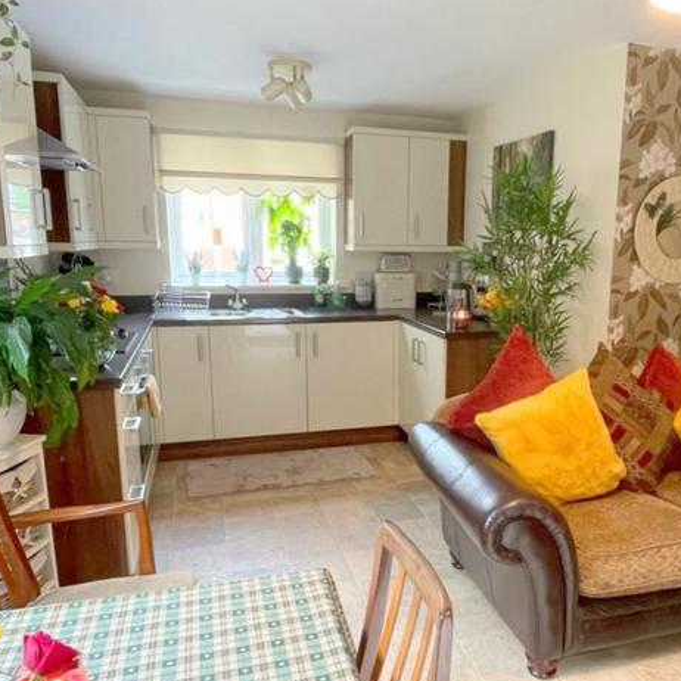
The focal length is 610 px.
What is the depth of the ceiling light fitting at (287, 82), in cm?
325.2
